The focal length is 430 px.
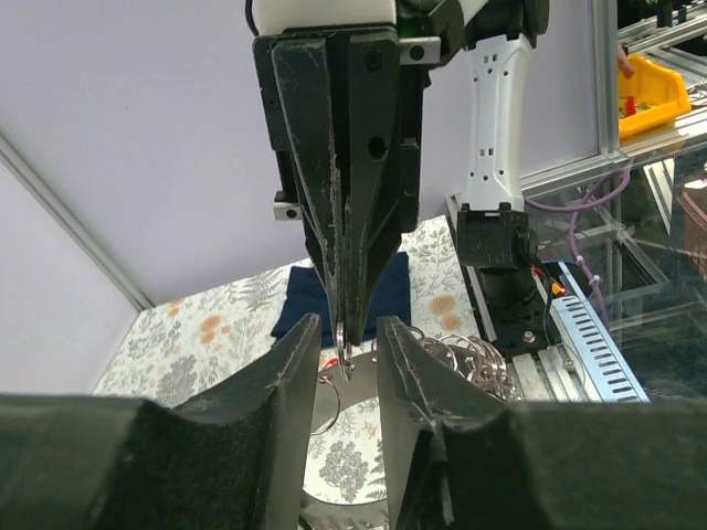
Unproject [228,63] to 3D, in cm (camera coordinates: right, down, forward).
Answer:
(-21.1, -34.2, 70.2)

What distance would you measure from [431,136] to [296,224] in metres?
0.32

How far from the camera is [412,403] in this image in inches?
2.96

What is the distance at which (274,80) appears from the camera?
0.18 m

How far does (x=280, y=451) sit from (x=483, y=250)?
45.5 cm

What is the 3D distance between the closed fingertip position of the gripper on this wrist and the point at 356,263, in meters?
0.03

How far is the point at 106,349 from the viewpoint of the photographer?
0.89 meters

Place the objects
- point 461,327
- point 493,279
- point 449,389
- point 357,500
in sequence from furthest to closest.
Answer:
point 461,327, point 493,279, point 357,500, point 449,389

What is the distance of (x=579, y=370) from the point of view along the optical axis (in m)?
0.47

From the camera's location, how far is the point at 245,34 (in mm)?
676

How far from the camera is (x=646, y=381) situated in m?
0.43

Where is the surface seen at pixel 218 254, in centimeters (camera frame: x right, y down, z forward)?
(-29.9, -3.5, 93.1)

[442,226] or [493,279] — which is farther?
[442,226]

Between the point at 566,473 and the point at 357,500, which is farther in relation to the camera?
the point at 357,500

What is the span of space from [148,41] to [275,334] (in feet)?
1.68

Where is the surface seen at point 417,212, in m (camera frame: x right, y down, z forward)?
(0.032, -0.031, 0.228)

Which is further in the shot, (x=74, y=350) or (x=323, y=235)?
(x=74, y=350)

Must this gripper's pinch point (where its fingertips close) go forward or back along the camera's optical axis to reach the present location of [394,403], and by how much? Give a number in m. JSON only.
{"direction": "back", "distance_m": 0.059}

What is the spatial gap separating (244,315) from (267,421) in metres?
0.76

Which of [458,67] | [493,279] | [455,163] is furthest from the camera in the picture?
[455,163]

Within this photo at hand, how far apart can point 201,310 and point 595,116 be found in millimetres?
819

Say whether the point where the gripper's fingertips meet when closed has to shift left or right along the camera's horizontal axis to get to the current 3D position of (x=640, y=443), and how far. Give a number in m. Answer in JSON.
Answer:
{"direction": "right", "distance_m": 0.025}

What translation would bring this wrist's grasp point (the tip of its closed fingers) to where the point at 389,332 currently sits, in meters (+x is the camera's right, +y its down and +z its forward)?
(0.013, -0.001, -0.026)

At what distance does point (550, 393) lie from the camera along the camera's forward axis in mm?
466

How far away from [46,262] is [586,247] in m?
0.95

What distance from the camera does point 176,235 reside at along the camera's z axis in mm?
903

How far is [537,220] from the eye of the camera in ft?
2.44
